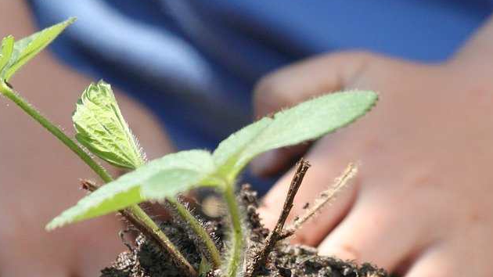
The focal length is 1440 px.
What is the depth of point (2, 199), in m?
0.430
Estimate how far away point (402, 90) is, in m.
0.446
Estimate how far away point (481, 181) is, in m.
0.430
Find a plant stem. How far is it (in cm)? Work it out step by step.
Position in the image: (106, 178)
Edges: (2, 80), (196, 275)
Size in the image = sqrt((196 - 2)^2 + (275 - 80)^2) = 275 px
Physical size: about 5.7 cm
Distance = focal length * physical size / size in the image = 1440 * 5.7 / 275 = 29.8 cm
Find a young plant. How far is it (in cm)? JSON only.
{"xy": [127, 156], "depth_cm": 30.1}
